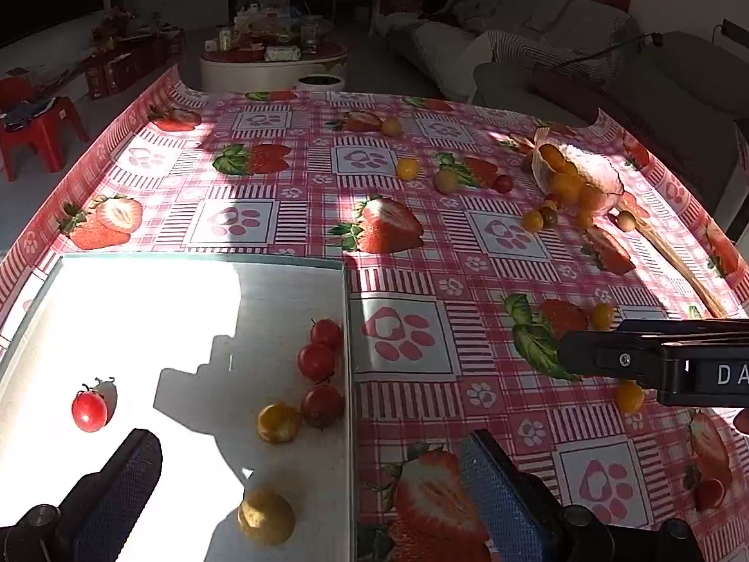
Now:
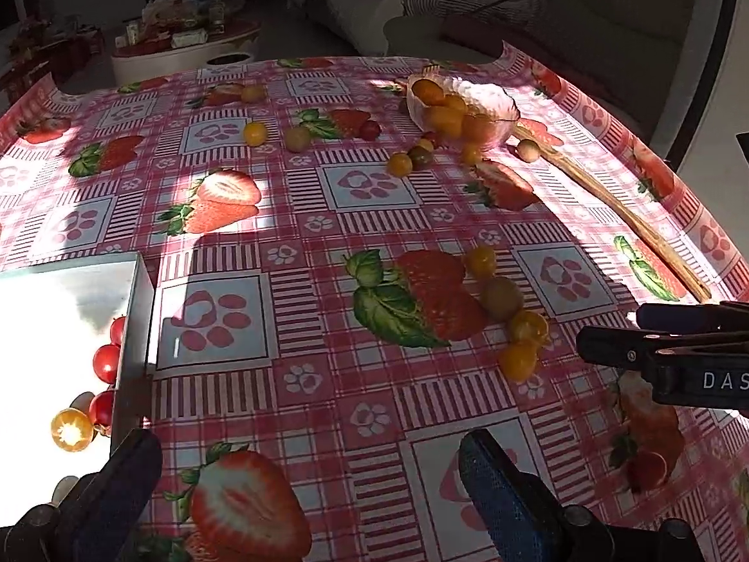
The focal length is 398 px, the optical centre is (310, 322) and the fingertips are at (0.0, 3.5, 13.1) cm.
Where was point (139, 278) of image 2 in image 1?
[345, 287]
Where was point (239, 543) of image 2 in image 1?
[436, 529]
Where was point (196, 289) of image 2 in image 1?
[382, 305]
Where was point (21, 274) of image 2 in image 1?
[201, 259]
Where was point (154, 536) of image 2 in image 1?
[360, 524]
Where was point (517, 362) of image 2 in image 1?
[628, 399]
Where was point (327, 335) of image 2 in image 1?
[496, 360]
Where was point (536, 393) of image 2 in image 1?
[638, 425]
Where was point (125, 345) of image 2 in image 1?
[347, 347]
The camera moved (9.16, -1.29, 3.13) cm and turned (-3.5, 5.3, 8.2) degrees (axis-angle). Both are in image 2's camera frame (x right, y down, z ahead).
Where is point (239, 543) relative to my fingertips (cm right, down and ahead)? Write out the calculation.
In image 1: (436, 529)
Lens distortion: too large to triangulate
Depth by eye: about 15.4 cm
Right of the camera: about -3.1 cm
Down from the camera: about 9.7 cm
From the fingertips = (right, down, depth) - fingertips = (-3.1, 9.7, 15.4) - (0.0, 3.5, 13.1) = (-3.1, 6.2, 2.3) cm
Between the fingers? no
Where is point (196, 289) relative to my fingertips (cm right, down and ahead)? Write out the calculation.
In image 1: (382, 305)
Lens distortion: small
Without the rotation = (382, 305) rotated by (3.5, -5.3, -8.2) degrees = (340, 274)
Parallax in x = 340 - 196 = 144 px
Pixels from centre = 340 - 310 = 30 px
Depth = (focal length * move right - pixels from centre * move ahead) / parallax = (398 * 9.16 - 30 * 3.13) / 144 = (3645.68 - 93.9) / 144 = 3551.78 / 144 = 24.7 cm
Right of the camera: about -7.3 cm
Down from the camera: about -2.1 cm
From the fingertips = (right, down, depth) - fingertips = (-7.3, -2.1, 24.7) - (0.0, 3.5, 13.1) = (-7.3, -5.6, 11.6) cm
Between the fingers? no
